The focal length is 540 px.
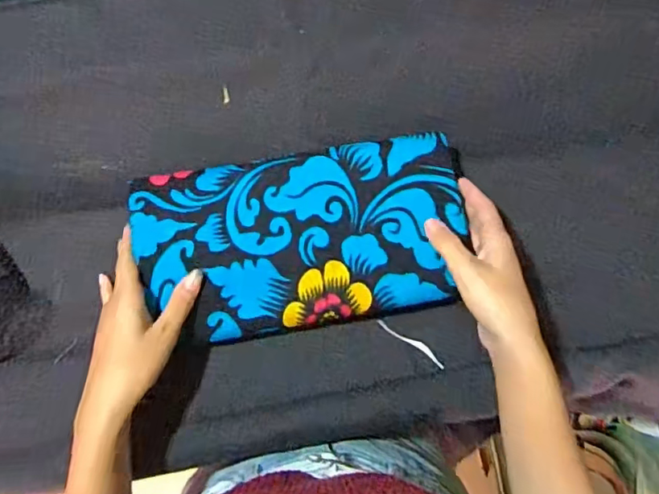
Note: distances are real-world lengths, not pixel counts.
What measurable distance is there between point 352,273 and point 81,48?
0.36 m

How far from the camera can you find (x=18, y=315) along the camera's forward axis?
46.5 cm

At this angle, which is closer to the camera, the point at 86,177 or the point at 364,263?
the point at 364,263

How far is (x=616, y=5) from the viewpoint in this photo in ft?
1.85

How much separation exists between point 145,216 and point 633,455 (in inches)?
23.82

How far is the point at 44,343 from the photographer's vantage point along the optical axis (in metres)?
0.48

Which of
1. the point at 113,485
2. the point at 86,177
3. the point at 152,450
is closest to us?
the point at 113,485

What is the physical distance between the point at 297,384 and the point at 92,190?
10.60 inches

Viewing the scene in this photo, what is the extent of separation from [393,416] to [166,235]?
24.5cm

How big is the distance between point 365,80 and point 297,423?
1.080ft

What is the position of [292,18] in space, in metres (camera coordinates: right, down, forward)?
(-0.039, -0.237, 0.530)

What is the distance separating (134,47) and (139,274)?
25.0cm

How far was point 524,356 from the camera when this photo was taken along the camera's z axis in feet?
1.29

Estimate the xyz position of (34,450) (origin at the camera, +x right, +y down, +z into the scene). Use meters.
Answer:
(-0.259, 0.176, 0.480)

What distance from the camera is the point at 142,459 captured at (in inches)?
17.16

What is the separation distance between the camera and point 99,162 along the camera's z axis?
52.0 cm

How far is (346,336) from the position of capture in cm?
48.8

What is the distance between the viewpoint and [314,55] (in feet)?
1.73

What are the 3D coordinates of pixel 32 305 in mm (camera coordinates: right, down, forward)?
(-263, 50, 471)

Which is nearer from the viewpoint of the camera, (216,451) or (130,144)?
(216,451)

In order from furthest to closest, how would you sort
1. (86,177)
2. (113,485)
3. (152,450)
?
(86,177) → (152,450) → (113,485)

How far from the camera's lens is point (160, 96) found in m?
0.53
